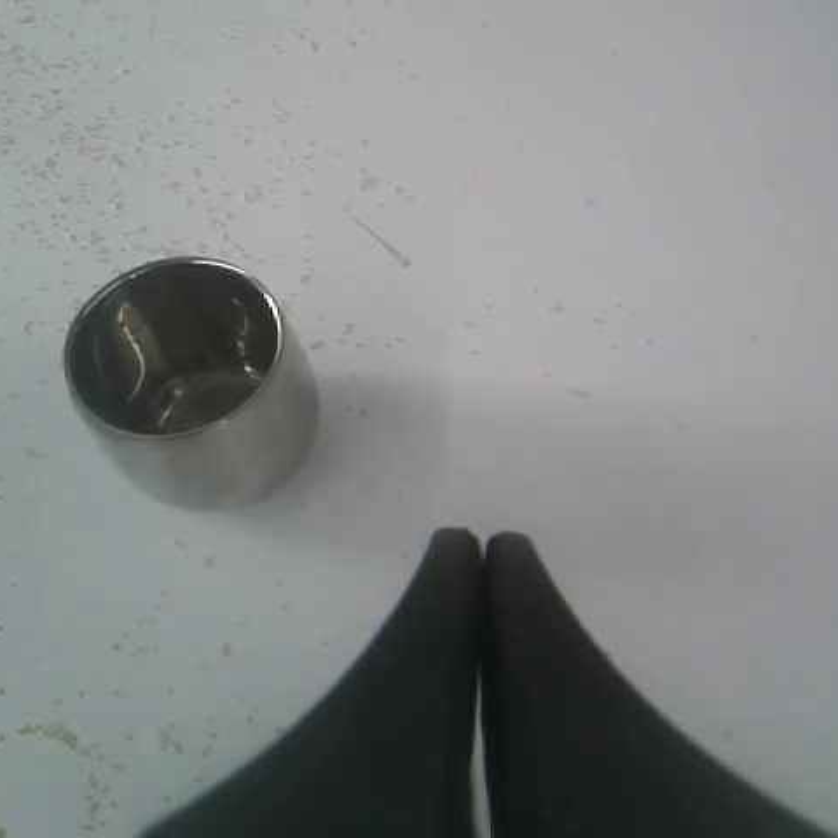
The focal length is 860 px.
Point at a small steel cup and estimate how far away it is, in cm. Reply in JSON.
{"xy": [187, 365], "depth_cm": 35.9}
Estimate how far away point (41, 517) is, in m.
0.35
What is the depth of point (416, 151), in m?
0.45
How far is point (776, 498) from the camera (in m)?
0.35
